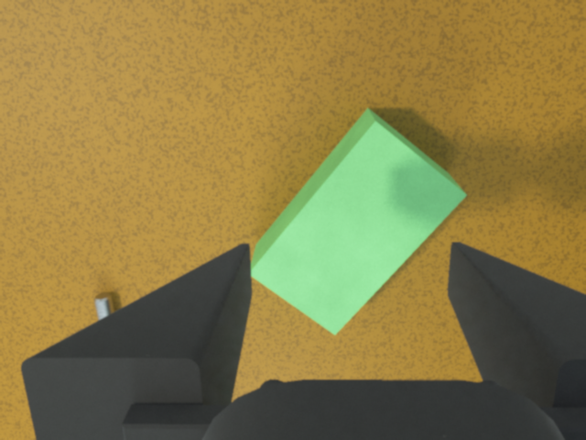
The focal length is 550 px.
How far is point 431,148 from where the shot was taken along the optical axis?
0.949 feet

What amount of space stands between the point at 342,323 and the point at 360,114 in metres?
0.108

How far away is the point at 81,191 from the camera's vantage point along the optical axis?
1.002 feet

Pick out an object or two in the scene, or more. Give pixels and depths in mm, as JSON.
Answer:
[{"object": "block", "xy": [353, 223], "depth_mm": 264}]

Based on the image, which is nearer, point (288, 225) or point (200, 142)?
point (288, 225)

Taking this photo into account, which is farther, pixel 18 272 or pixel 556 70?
pixel 18 272

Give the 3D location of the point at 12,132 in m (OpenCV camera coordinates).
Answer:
(-0.151, -0.047, 0.295)

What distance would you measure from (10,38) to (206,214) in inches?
5.25

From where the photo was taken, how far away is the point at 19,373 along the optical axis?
350mm

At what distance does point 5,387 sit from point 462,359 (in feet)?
0.949

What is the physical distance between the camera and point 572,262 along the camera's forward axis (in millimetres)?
309

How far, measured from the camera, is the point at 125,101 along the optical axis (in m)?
0.287

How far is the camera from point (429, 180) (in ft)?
0.838

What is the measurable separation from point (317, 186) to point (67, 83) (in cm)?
14.1

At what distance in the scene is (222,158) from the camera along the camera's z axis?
0.296m

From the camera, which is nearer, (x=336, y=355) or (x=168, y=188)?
(x=168, y=188)

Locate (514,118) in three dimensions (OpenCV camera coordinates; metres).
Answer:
(0.114, -0.052, 0.282)

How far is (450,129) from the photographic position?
28.6cm
